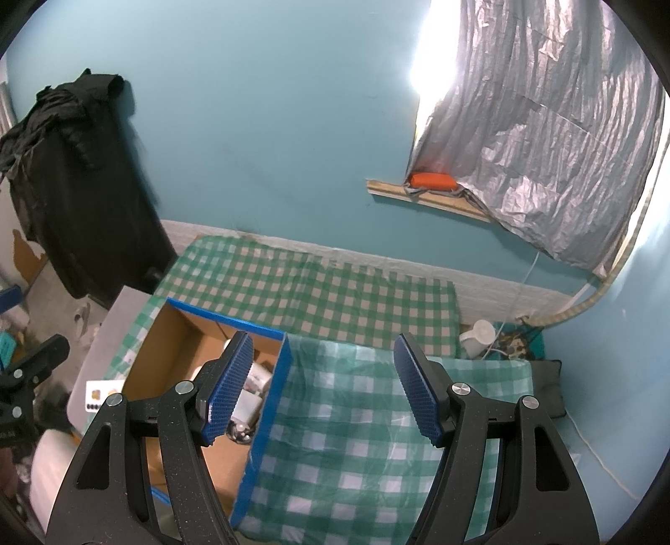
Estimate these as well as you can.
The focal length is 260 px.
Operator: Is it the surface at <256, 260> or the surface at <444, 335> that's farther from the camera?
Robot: surface at <256, 260>
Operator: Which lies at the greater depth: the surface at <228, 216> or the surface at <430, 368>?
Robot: surface at <228, 216>
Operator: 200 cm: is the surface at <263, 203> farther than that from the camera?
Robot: no
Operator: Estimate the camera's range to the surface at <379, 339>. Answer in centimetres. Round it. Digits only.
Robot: 84
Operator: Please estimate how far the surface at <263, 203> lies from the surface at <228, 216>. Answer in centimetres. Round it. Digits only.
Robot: 20
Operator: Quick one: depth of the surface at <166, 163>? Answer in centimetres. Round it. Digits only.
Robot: 85
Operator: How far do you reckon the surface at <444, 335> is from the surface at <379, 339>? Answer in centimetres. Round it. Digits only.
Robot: 24
